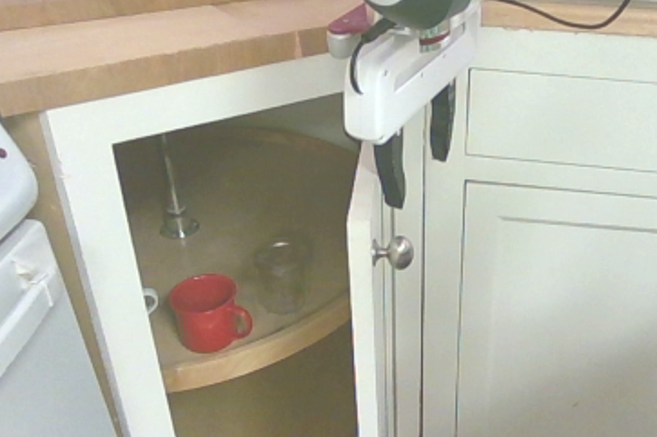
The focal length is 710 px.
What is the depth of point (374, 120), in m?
0.578
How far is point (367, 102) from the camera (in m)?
0.572
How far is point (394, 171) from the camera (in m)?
0.657
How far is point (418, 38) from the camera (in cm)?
60.7
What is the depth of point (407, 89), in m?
0.613
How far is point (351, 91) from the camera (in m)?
0.575
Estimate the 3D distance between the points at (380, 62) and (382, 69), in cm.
0.6
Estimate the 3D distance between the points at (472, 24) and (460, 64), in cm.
4.1
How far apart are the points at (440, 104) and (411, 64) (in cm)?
10.8
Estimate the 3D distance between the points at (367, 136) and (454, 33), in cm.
15.2
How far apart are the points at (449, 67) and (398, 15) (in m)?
0.218
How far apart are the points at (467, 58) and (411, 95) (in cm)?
11.0
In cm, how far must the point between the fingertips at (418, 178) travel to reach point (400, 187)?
5.7
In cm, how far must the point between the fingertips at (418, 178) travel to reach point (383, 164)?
7.4
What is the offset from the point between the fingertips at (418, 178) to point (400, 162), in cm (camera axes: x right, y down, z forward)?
-1.5, -1.6, -7.1
